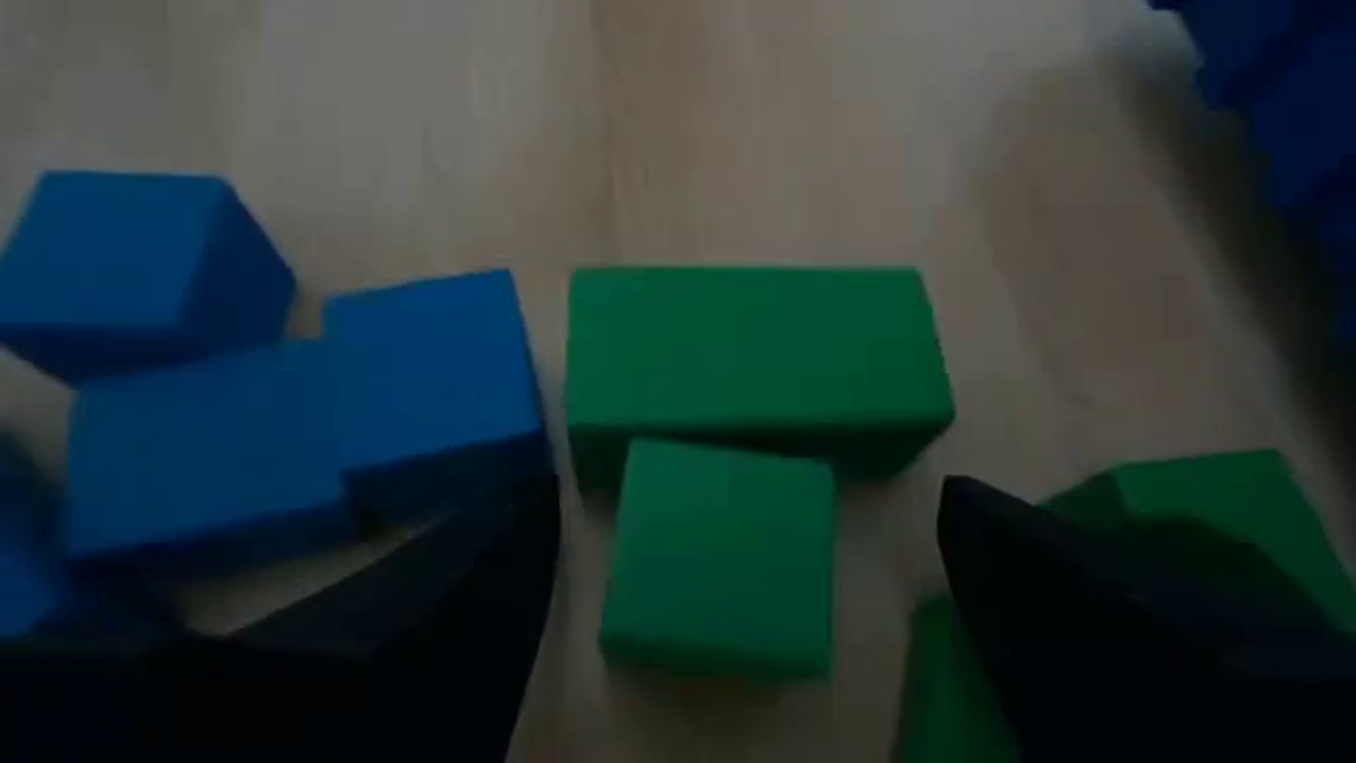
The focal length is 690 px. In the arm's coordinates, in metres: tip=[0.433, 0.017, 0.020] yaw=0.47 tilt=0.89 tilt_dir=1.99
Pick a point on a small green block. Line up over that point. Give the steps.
Small green block: pixel (719, 556)
Going straight down, the gripper lands at: (749, 500)
Offset right in the image ≈ -0.007 m
Offset up in the image ≈ -0.013 m
Image right, in the arm's axes = (cos(yaw), sin(yaw)) = (cos(0.47), sin(0.47)) = (0.892, 0.453)
Image up, in the arm's axes = (-sin(yaw), cos(yaw)) = (-0.453, 0.892)
Move = offset right × image right + offset up × image up = -0.007 × (0.892, 0.453) + (-0.013) × (-0.453, 0.892) = (0.000, -0.015) m
New position = tip + move = (0.433, 0.017) + (0.000, -0.015) = (0.433, 0.002) m
Distance to move = √(0.000² + (-0.015)²) = 0.015 m
Already lined up (within 0.02 m)? 0.015 < 0.02, so yes
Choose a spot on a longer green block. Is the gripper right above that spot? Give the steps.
Longer green block: pixel (753, 367)
Going straight down, the gripper lands at: (749, 500)
Offset right in the image ≈ -0.001 m
Offset up in the image ≈ 0.016 m
Image right, in the arm's axes = (cos(yaw), sin(yaw)) = (cos(0.47), sin(0.47)) = (0.892, 0.453)
Image up, in the arm's axes = (-sin(yaw), cos(yaw)) = (-0.453, 0.892)
Move = offset right × image right + offset up × image up = -0.001 × (0.892, 0.453) + 0.016 × (-0.453, 0.892) = (-0.008, 0.014) m
New position = tip + move = (0.433, 0.017) + (-0.008, 0.014) = (0.425, 0.031) m
Distance to move = √((-0.008)² + 0.014²) = 0.016 m
Lined up (within 0.02 m)? 0.016 < 0.02, so yes
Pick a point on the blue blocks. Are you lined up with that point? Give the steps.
Blue blocks: pixel (299, 433)
Going straight down, the gripper lands at: (749, 500)
Offset right in the image ≈ -0.068 m
Offset up in the image ≈ 0.004 m
Image right, in the arm's axes = (cos(yaw), sin(yaw)) = (cos(0.47), sin(0.47)) = (0.892, 0.453)
Image up, in the arm's axes = (-sin(yaw), cos(yaw)) = (-0.453, 0.892)
Move = offset right × image right + offset up × image up = -0.068 × (0.892, 0.453) + 0.004 × (-0.453, 0.892) = (-0.062, -0.027) m
New position = tip + move = (0.433, 0.017) + (-0.062, -0.027) = (0.371, -0.010) m
Distance to move = √((-0.062)² + (-0.027)²) = 0.068 m
Lined up (within 0.02 m)? 0.068 ≥ 0.02, so no
